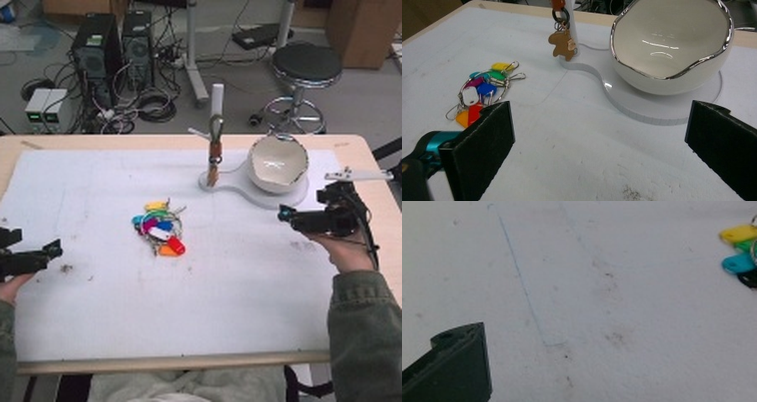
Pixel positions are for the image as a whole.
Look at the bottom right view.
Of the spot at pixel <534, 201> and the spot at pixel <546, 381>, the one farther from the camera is the spot at pixel <534, 201>.
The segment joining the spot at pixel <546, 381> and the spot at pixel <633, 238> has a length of 5.9 inches.
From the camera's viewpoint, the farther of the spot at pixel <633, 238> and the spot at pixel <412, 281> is the spot at pixel <633, 238>.
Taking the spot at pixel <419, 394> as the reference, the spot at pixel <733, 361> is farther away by 5.0 inches.
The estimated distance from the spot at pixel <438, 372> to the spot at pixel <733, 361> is 6.9 inches.
